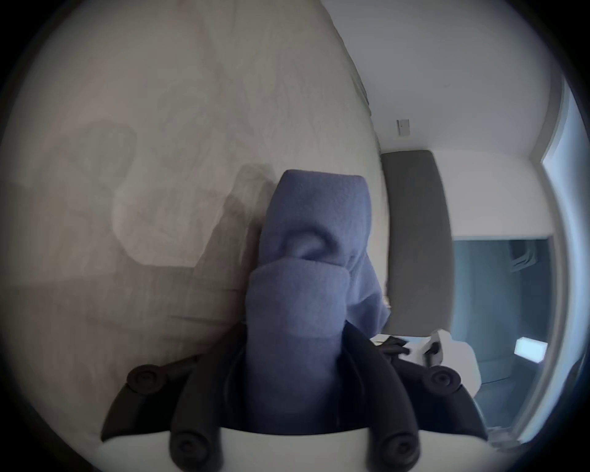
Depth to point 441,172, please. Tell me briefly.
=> Measured from the camera, point 441,172 is 42.6 inches away.
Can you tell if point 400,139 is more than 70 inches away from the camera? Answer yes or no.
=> No
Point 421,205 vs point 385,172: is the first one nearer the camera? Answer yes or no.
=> Yes
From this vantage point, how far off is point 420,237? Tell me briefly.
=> Point 420,237 appears at a camera distance of 40.0 inches.
